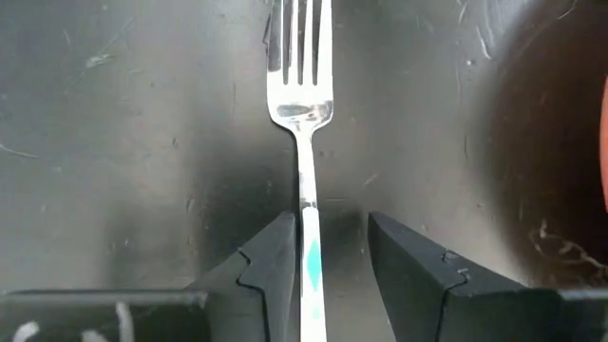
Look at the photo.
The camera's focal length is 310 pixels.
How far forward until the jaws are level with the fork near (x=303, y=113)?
approx. 9 mm
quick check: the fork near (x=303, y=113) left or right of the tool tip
left
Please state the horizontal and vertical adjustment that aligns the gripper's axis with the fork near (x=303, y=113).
left 11 mm, up 39 mm
